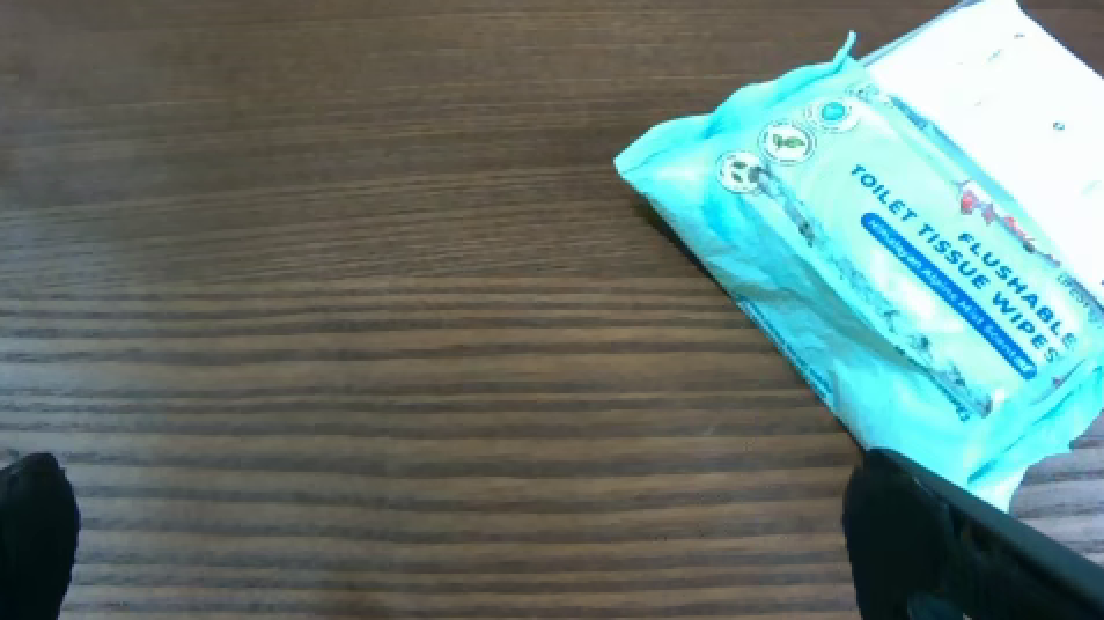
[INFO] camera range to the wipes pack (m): 0.175
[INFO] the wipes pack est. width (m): 0.069
